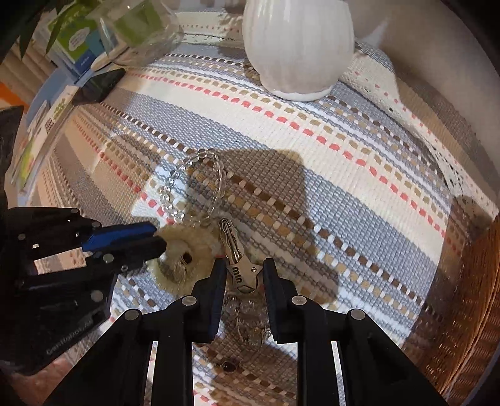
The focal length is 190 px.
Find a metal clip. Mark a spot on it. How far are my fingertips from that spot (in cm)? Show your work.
Where the fingertips would meet: at (247, 266), depth ≈ 12.9 cm
Metal clip: at (243, 271), depth ≈ 12.6 cm
Ahead = object depth − fingertip depth = 12.6 − 12.9 = -0.3 cm
Right of the fingertips ≈ -0.2 cm
Down from the fingertips ≈ 0.2 cm
Straight-line distance = √(ahead² + right² + down²) = √((-0.3)² + (-0.2)² + 0.2²) = 0.4 cm
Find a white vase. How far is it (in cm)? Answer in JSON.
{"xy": [302, 65], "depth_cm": 10.4}
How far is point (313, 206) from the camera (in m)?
0.14
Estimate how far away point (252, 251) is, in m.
0.14
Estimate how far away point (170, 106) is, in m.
0.18
